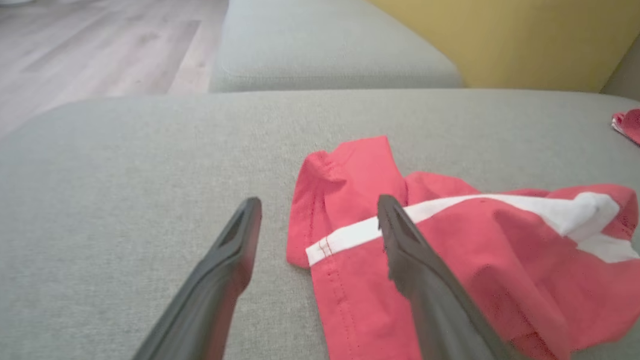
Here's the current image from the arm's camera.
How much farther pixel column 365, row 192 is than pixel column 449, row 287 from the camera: 13.4 cm.
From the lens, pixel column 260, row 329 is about 17.6 cm away.
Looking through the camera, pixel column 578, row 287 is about 17.0 cm away.
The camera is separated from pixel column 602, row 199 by 16.0 cm.
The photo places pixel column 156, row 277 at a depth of 19.3 cm.
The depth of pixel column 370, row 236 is 18.0 cm.
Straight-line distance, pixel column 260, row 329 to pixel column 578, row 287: 19.2 cm.
